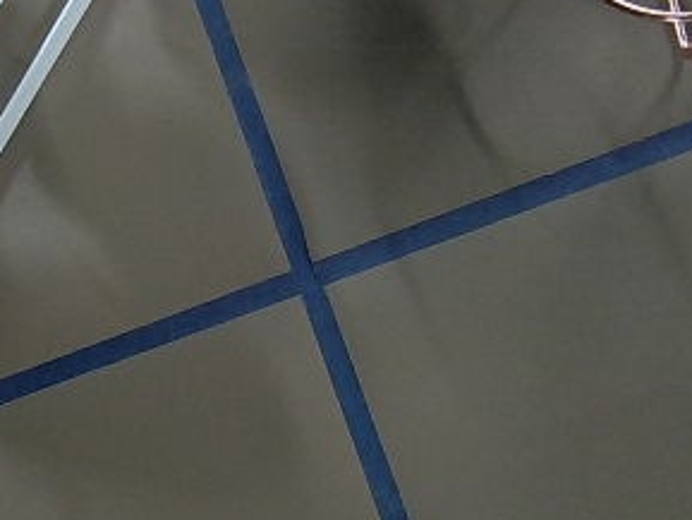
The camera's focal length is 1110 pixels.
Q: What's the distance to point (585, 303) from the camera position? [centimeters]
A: ~41.5cm
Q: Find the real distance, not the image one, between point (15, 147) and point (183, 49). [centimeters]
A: ~8.1cm
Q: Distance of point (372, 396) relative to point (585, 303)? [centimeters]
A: ~8.5cm
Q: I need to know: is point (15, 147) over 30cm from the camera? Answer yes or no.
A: yes
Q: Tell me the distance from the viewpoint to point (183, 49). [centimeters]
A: ~44.1cm
